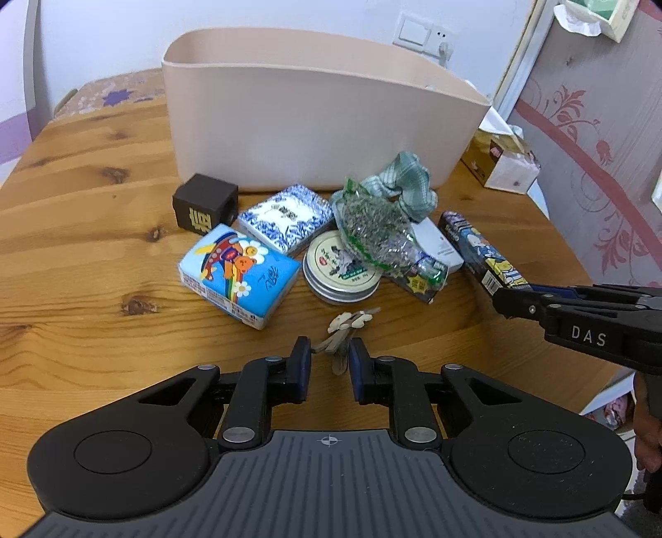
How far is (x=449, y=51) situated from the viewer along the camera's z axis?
59.1 cm

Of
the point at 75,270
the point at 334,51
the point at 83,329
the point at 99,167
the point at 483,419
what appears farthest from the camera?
the point at 334,51

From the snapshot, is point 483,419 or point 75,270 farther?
point 75,270

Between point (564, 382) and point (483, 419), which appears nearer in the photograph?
point (483, 419)

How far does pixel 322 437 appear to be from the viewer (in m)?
0.06

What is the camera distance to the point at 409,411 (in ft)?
0.23

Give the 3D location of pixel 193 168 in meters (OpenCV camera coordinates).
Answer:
(-0.108, -0.081, 0.215)

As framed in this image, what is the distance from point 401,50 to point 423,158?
205 millimetres

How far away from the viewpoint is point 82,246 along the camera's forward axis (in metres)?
0.19

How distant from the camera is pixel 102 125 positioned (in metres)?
0.30

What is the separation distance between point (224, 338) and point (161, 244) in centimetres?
9.3

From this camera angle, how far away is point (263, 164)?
0.23 meters

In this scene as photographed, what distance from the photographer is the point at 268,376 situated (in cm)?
9.1

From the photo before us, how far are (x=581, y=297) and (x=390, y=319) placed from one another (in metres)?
0.14

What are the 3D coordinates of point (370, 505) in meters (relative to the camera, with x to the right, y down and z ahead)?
(0.007, 0.040, 0.041)

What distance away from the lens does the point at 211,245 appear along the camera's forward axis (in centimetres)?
18.7

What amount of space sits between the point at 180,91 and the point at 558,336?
275mm

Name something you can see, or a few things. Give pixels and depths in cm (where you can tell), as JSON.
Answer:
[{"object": "patterned box", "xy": [286, 217], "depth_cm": 21.6}, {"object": "small cube box", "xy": [205, 202], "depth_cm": 19.8}, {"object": "round tin", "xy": [341, 269], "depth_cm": 20.1}, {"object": "hair clip", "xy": [345, 331]}, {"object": "tissue pack", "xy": [239, 275], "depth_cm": 17.9}]
